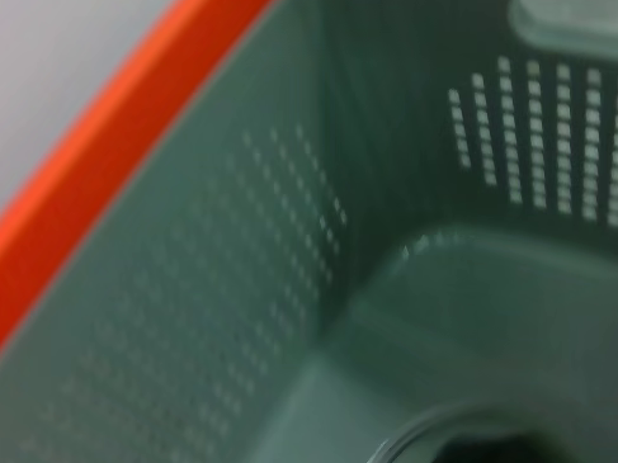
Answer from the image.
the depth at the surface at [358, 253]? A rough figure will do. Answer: 14 inches
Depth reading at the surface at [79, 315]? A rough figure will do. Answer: 9 inches
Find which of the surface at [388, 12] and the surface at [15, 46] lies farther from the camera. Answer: the surface at [388, 12]
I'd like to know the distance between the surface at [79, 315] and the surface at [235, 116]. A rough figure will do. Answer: 3 inches
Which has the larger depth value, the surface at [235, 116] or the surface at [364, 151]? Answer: the surface at [364, 151]
